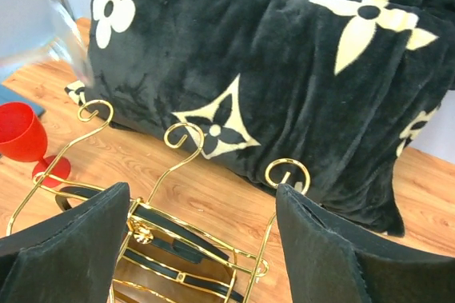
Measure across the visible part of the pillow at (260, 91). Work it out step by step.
Physical size ~ 55.4 cm
Endpoints: (94, 73), (437, 111)
Size in pixels = sqrt((437 - 94)**2 + (111 - 73)**2) = 345 px
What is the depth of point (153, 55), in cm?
47.1
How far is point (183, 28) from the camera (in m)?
0.451
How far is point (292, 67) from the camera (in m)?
0.413
